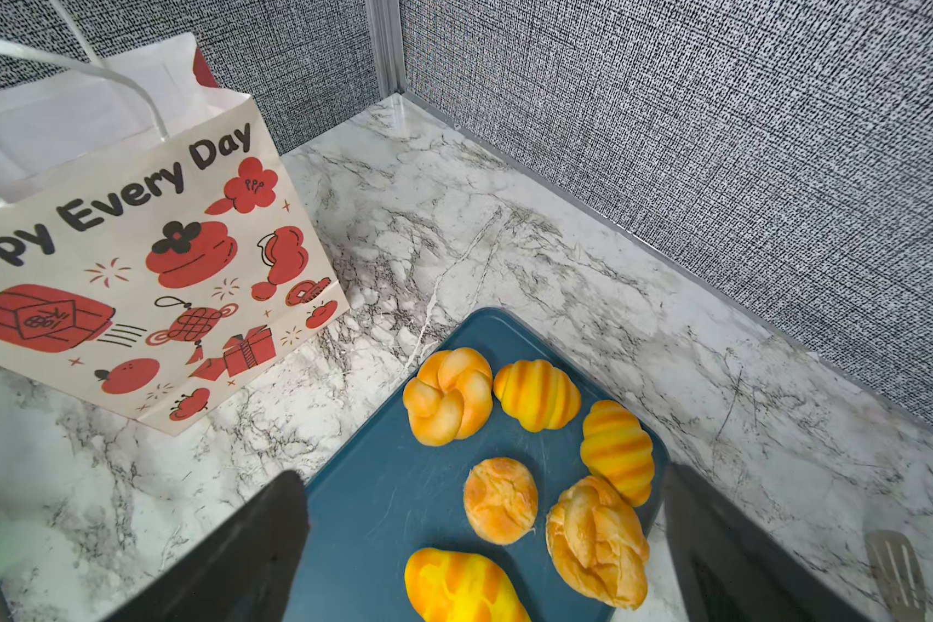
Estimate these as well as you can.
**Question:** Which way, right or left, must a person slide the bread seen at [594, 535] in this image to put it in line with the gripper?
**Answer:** left

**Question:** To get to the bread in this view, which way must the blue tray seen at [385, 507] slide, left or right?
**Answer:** right

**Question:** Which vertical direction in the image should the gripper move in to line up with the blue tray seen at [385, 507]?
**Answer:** down

